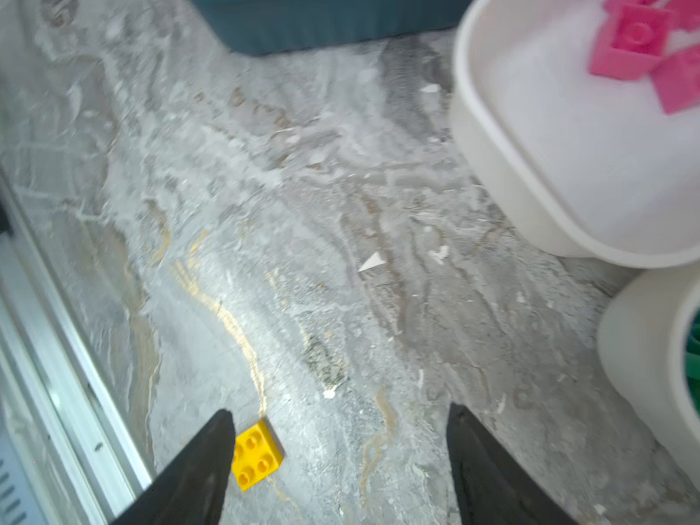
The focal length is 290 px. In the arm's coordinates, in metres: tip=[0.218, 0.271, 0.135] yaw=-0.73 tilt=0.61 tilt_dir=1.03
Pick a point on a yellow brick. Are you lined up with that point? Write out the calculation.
Yellow brick: pixel (258, 458)
Where the gripper would land if it went straight down: (354, 354)
Error right in the image ≈ -0.066 m
Error up in the image ≈ -0.066 m
Image right, in the arm's axes = (cos(yaw), sin(yaw)) = (cos(-0.73), sin(-0.73)) = (0.745, -0.667)
Image up, in the arm's axes = (-sin(yaw), cos(yaw)) = (0.667, 0.745)
Move = error right * image right + error up * image up = -0.066 * (0.745, -0.667) + (-0.066) * (0.667, 0.745) = (-0.093, -0.005) m
Target = tip + move = (0.218, 0.271) + (-0.093, -0.005) = (0.125, 0.266) m
Distance to move = sqrt((-0.093)^2 + (-0.005)^2) = 0.093 m
Lined up (within 0.02 m)? 0.093 >= 0.02, so no
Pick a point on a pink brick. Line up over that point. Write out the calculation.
Pink brick: pixel (631, 39)
Where the gripper would land if it went straight down: (354, 354)
Error right in the image ≈ 0.179 m
Error up in the image ≈ 0.188 m
Image right, in the arm's axes = (cos(yaw), sin(yaw)) = (cos(-0.73), sin(-0.73)) = (0.745, -0.667)
Image up, in the arm's axes = (-sin(yaw), cos(yaw)) = (0.667, 0.745)
Move = error right * image right + error up * image up = 0.179 * (0.745, -0.667) + 0.188 * (0.667, 0.745) = (0.259, 0.021) m
Target = tip + move = (0.218, 0.271) + (0.259, 0.021) = (0.477, 0.292) m
Distance to move = sqrt(0.259^2 + 0.021^2) = 0.260 m
Lined up to begin with (within 0.02 m)? 0.260 >= 0.02, so no
